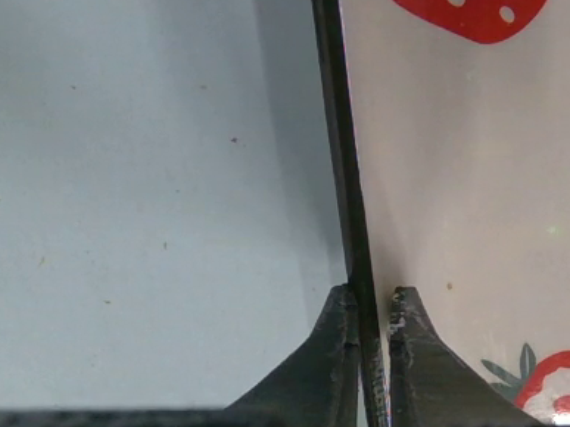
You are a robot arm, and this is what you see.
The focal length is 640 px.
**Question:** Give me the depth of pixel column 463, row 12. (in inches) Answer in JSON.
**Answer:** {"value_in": 5.1}

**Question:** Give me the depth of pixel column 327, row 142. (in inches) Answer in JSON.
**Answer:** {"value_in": 5.8}

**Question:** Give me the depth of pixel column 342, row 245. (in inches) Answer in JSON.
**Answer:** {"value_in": 6.1}

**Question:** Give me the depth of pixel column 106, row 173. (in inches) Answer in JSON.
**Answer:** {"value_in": 6.2}

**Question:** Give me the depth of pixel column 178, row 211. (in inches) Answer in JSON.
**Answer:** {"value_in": 6.2}

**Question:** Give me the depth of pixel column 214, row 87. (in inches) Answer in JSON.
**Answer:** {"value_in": 5.7}

